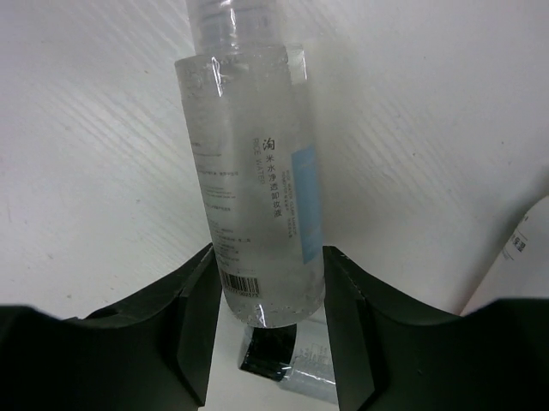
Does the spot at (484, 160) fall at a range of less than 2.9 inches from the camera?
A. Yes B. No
B
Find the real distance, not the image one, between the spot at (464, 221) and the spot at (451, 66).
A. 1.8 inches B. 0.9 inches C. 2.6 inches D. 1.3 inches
C
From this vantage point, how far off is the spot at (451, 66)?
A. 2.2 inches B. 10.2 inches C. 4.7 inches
C
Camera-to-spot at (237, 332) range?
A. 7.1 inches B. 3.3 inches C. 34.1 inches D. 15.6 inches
A
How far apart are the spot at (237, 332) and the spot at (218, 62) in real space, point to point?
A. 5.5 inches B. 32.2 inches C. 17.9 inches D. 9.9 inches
A
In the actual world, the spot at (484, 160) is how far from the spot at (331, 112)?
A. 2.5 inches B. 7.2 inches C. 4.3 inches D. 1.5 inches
A
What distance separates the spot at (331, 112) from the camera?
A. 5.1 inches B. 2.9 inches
A
